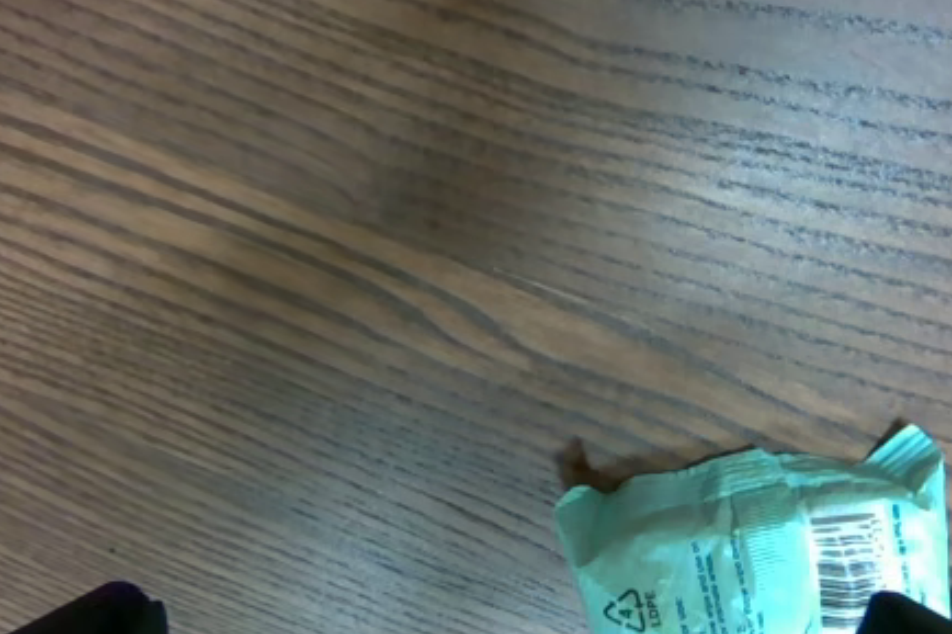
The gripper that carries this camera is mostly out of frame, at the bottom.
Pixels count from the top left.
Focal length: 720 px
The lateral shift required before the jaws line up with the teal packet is 50 mm to the right.
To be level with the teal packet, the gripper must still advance 44 mm.
